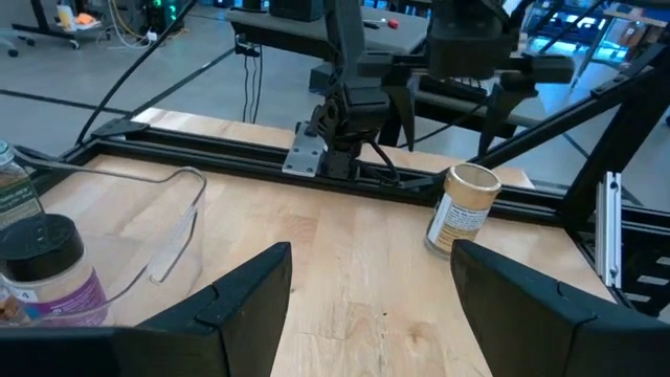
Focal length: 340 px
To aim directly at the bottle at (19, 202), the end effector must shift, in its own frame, down.
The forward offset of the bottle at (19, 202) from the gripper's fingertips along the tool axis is 0.200 m.
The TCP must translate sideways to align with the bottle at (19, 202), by 0.315 m to the left.
